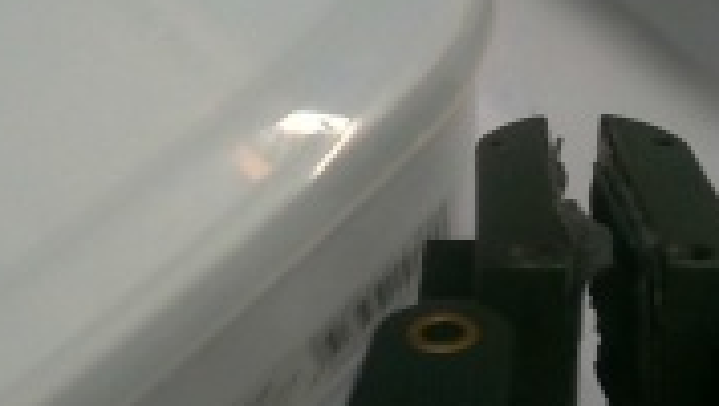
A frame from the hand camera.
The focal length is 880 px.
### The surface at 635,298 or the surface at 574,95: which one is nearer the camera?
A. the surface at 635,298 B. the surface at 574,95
A.

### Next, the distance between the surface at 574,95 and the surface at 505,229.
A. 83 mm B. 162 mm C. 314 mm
A.

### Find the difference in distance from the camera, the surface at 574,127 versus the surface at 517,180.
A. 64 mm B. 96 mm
A.

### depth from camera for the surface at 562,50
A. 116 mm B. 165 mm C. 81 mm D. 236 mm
B.

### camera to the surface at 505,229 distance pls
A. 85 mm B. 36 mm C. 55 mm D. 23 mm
A.

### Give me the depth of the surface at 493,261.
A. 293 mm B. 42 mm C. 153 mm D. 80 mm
D.

